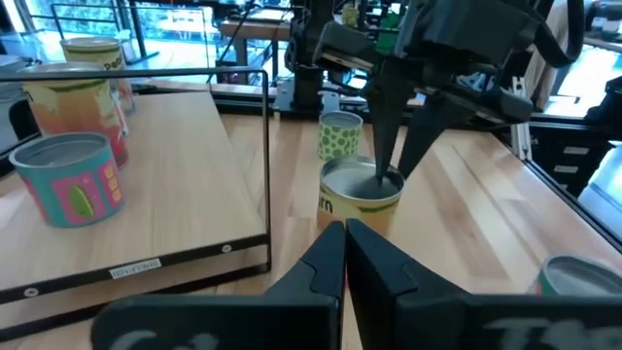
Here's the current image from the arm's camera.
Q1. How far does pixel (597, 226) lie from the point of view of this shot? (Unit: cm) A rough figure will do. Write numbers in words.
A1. thirty-seven centimetres

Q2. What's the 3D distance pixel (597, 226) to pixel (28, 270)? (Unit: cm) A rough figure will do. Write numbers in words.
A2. fifty-six centimetres

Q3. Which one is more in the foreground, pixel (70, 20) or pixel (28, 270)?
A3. pixel (28, 270)

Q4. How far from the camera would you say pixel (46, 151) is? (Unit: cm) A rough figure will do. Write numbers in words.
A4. twenty-six centimetres

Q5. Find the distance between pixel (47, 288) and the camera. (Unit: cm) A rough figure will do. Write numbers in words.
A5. twenty-one centimetres

